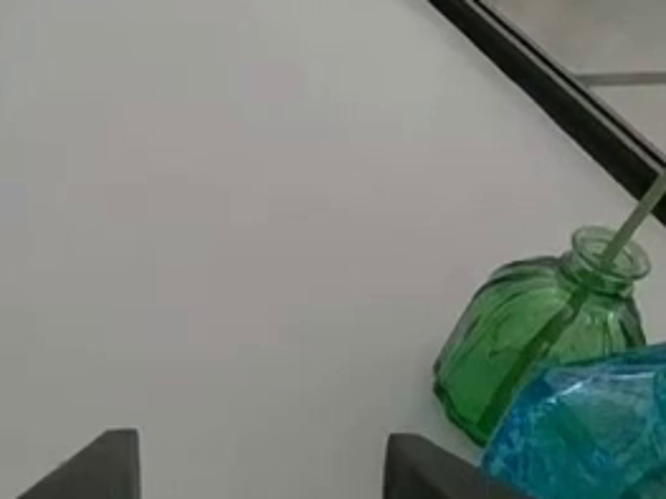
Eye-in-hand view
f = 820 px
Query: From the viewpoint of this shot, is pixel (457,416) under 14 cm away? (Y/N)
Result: N
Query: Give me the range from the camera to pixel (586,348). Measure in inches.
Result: roughly 11.7 in
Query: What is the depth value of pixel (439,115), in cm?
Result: roughly 50.1 cm
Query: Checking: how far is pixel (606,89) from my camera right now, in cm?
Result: roughly 282.9 cm
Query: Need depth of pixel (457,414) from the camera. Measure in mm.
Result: roughly 321 mm
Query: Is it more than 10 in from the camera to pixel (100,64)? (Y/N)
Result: Y
